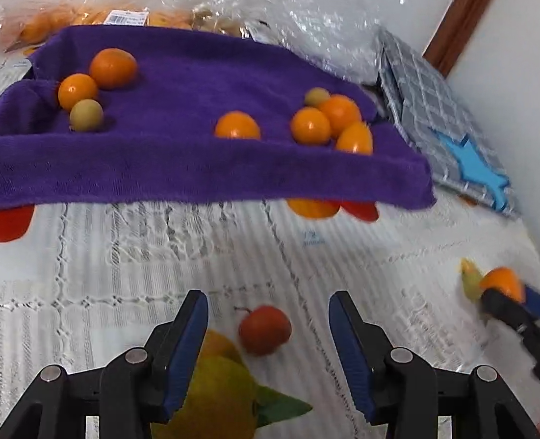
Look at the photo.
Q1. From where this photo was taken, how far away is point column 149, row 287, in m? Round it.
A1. 0.13

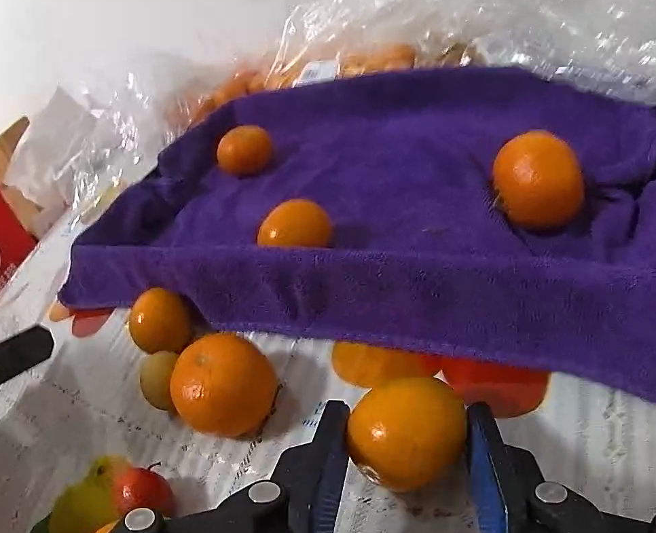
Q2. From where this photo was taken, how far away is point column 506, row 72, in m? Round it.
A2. 0.25

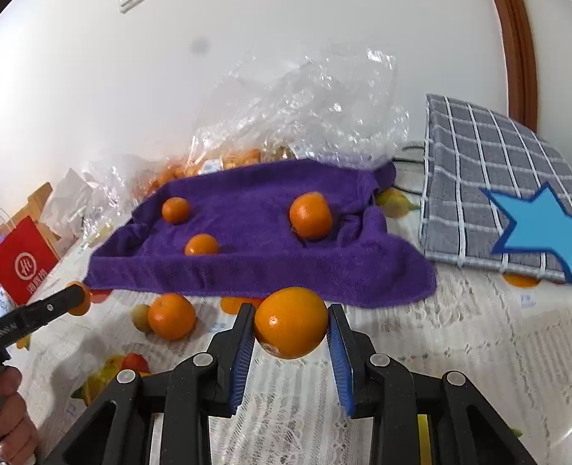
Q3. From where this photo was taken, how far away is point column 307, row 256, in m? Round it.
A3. 0.18

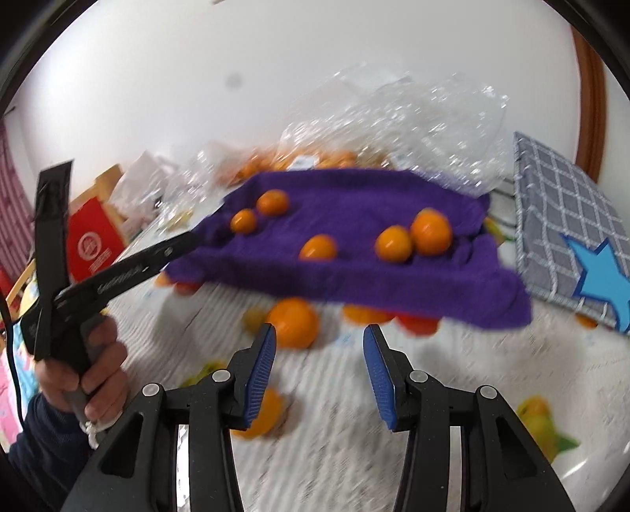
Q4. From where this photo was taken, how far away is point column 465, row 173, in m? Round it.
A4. 0.27

